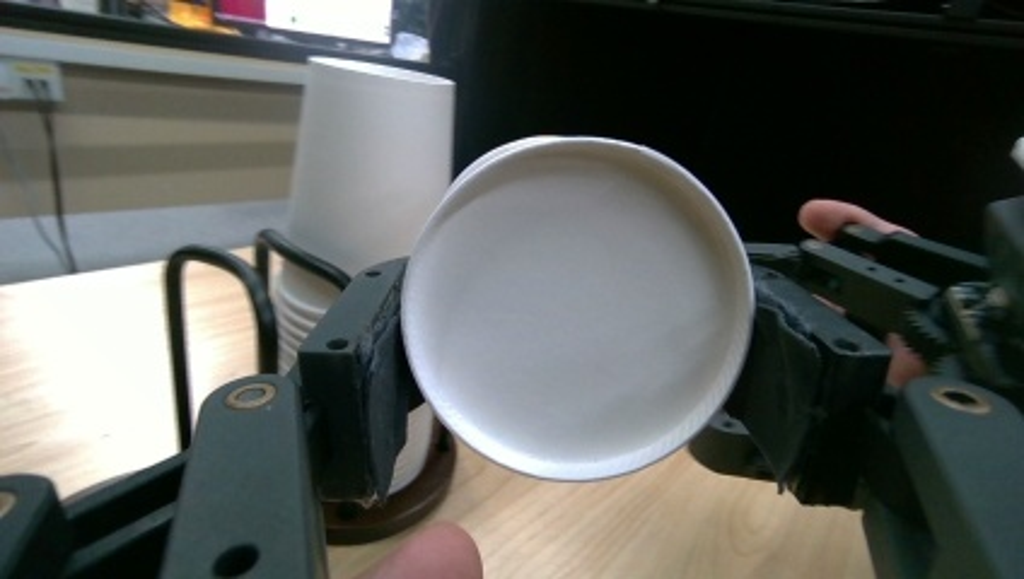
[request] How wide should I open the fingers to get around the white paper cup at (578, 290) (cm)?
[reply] approximately 6.0 cm
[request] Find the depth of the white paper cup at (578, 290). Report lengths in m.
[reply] approximately 0.093 m
